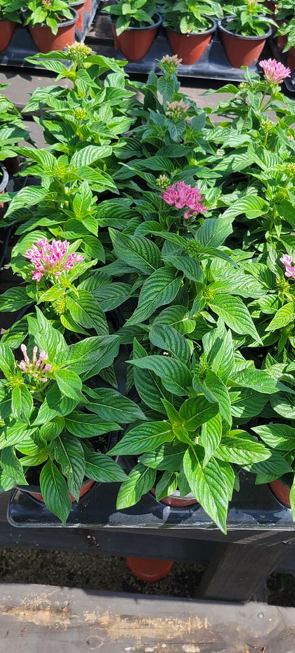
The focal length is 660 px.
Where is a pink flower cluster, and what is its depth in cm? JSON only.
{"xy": [51, 258], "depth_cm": 90.0}
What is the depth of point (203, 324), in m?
0.91
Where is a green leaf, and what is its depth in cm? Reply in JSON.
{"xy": [210, 484], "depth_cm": 78.5}
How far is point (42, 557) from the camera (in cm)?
134.7
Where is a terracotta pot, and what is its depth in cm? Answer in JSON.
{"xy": [40, 497], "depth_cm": 88.9}
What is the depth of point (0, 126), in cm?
128.4
